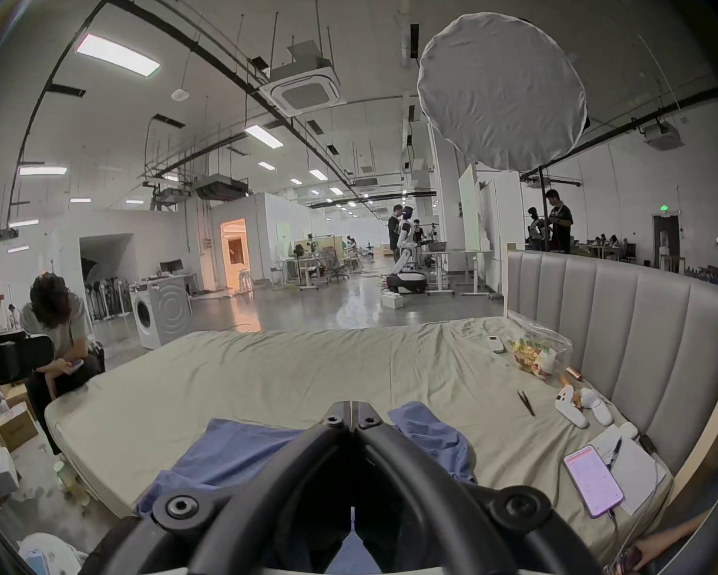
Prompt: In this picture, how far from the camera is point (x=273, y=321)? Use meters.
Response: ~3.49 m.

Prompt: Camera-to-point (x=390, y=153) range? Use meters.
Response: ~7.95 m.

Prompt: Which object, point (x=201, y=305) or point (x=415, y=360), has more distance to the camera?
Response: Point (x=201, y=305).

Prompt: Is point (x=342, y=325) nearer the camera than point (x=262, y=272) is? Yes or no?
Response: Yes.

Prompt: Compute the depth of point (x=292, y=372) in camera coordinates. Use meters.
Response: ~0.82 m.

